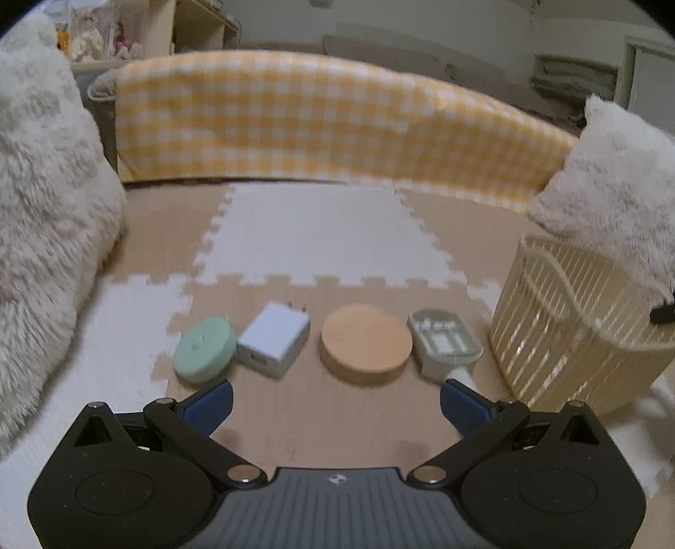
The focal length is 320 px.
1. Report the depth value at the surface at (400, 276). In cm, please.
Around 32.5 centimeters.
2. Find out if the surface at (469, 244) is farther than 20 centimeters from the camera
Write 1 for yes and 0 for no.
1
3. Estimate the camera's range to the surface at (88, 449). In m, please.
Around 0.055 meters.
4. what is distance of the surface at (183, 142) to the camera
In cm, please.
Around 42.7 centimeters.
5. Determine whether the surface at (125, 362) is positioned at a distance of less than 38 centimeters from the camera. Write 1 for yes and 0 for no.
1
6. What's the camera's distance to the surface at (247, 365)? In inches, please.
Around 8.3 inches.
